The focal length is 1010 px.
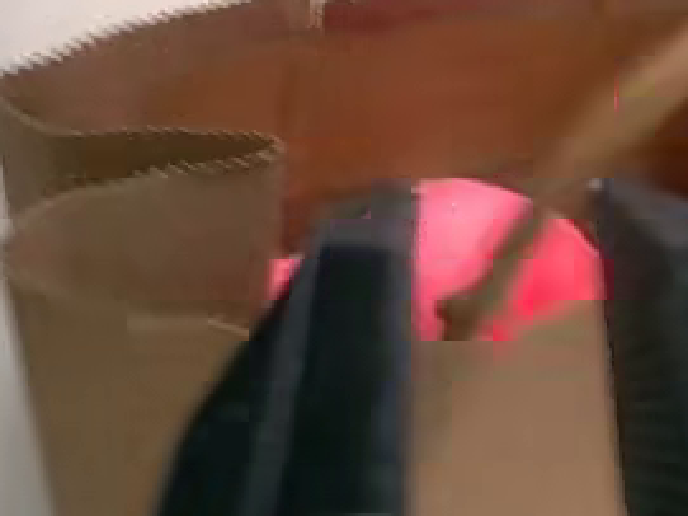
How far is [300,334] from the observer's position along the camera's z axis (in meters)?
0.073

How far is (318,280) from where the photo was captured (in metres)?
0.078

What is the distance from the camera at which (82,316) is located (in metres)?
0.133

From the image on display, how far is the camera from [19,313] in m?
0.137

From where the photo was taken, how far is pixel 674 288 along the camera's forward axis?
0.238ft

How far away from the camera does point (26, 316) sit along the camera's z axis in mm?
136

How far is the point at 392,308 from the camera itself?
2.90 inches

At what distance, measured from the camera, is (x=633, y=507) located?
8.0cm

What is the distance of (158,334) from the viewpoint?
13.1cm
